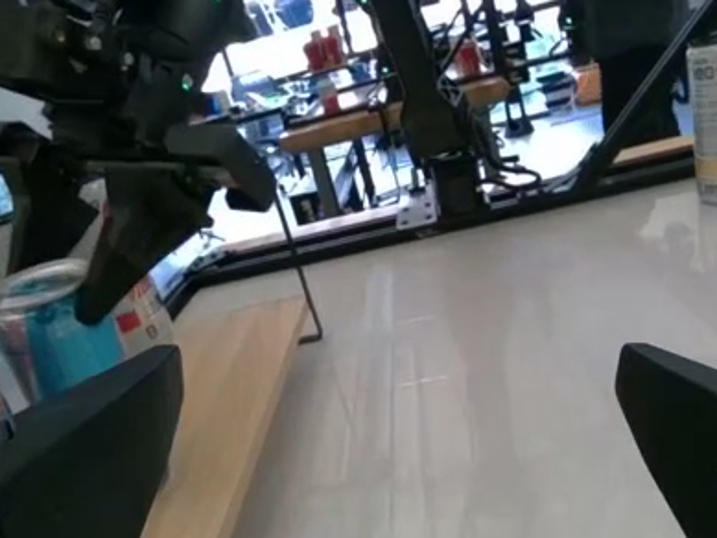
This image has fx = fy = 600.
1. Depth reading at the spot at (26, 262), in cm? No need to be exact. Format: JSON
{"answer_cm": 32}
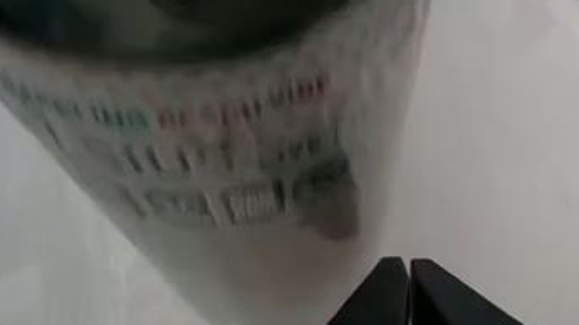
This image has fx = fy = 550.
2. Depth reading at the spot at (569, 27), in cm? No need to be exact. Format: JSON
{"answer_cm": 26}
